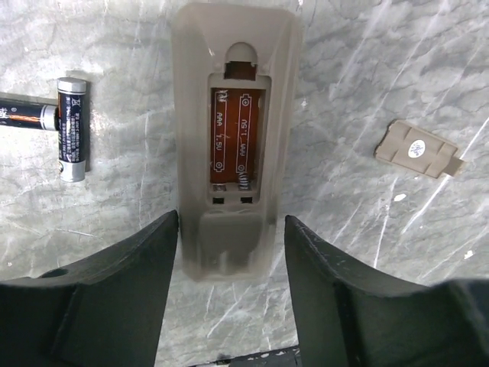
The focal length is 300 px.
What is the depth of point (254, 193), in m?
0.14
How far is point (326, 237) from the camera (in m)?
0.19
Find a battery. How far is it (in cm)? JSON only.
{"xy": [72, 88], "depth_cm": 11.2}
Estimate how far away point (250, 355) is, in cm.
23.3
